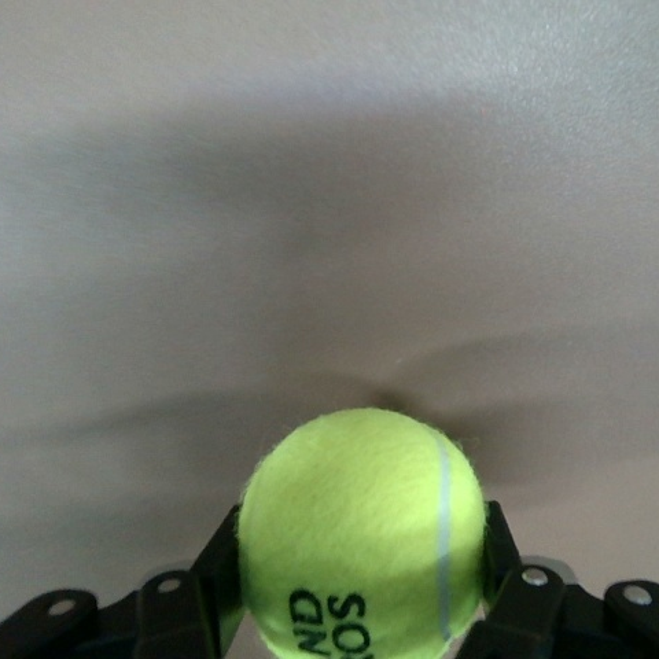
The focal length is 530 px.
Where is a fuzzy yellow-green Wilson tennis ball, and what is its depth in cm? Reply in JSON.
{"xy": [360, 527], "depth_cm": 11.7}
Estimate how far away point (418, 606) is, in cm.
11.7
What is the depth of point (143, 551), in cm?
20.0
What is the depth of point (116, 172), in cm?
15.0
